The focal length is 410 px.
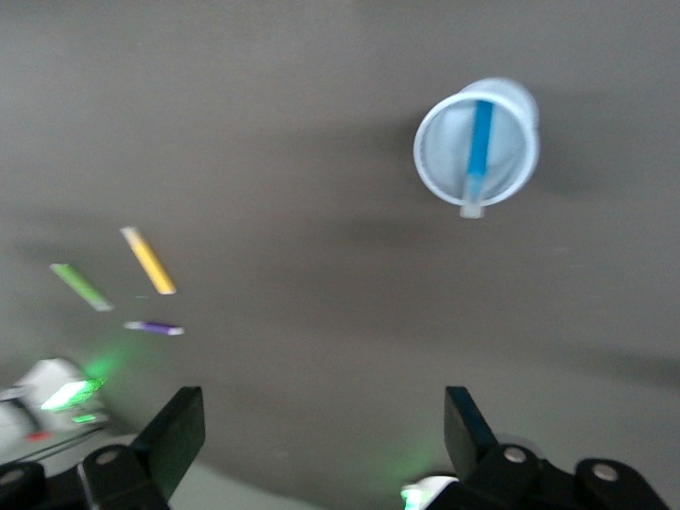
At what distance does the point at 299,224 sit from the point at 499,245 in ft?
0.823

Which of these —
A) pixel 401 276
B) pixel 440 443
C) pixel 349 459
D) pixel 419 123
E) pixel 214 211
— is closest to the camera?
pixel 419 123

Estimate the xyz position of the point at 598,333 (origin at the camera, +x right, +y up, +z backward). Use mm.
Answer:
(285, -85, -453)

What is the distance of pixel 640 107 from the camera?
0.343 meters

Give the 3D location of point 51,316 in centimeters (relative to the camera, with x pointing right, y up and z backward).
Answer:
(-69.4, -14.2, -97.0)

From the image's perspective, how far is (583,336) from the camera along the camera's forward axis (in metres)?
0.463

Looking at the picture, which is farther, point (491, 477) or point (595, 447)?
point (595, 447)

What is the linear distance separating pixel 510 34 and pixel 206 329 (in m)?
0.643

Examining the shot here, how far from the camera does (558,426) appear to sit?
539mm

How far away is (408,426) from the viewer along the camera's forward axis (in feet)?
2.147

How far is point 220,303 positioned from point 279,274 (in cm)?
15.3

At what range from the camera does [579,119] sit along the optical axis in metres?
0.363

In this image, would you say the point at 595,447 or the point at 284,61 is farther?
the point at 595,447

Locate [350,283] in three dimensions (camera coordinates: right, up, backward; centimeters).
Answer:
(1.0, -3.6, -55.9)

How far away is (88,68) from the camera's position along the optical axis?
22.01 inches

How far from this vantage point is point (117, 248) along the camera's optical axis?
73.3 centimetres

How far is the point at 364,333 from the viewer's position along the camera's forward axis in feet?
1.944

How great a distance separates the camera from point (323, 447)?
0.779m

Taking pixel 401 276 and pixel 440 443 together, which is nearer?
pixel 401 276

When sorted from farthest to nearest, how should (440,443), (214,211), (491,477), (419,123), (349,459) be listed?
1. (349,459)
2. (440,443)
3. (214,211)
4. (419,123)
5. (491,477)

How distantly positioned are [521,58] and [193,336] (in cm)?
68.3

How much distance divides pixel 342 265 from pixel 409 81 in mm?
243

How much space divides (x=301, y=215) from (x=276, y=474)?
658 millimetres
